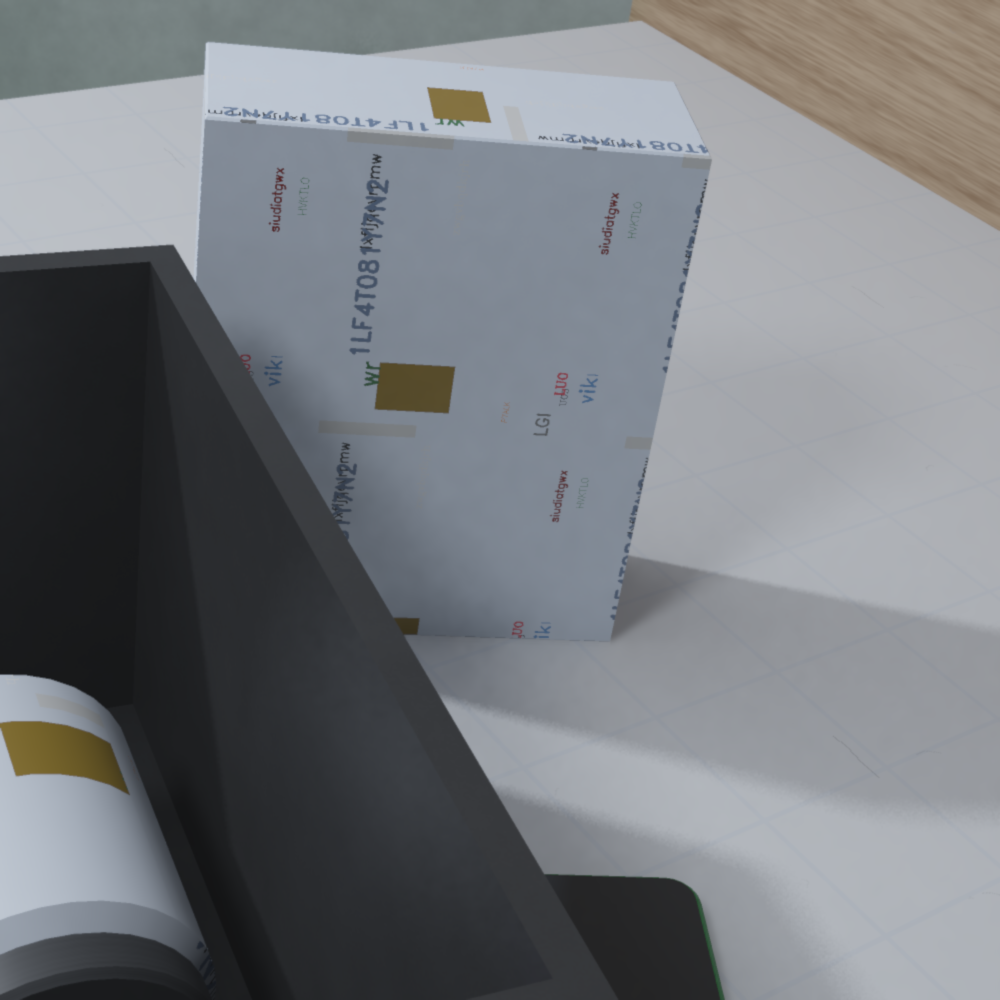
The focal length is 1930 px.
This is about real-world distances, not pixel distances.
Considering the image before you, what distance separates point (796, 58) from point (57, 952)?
86.6 centimetres

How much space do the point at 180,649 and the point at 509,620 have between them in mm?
161

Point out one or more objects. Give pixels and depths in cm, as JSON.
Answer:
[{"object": "box", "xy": [456, 312], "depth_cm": 63.2}]

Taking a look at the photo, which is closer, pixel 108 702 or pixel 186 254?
pixel 108 702

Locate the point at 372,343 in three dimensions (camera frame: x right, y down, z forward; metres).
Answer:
(-0.042, -0.051, 0.635)

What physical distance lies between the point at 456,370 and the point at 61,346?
0.140m

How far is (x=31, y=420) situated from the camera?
0.572m

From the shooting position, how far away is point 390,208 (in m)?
0.608

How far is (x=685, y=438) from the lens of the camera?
0.849 metres

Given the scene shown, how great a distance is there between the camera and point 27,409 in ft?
1.869

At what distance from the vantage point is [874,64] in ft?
3.700

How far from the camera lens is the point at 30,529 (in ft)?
1.949

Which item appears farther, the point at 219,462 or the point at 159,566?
the point at 159,566

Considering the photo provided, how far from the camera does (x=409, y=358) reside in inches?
25.18

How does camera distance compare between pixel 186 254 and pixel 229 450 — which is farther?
pixel 186 254

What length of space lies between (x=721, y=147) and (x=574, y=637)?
0.494 metres

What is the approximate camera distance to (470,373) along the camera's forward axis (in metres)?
0.646

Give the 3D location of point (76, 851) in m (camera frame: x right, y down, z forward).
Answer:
(-0.104, 0.086, 0.475)
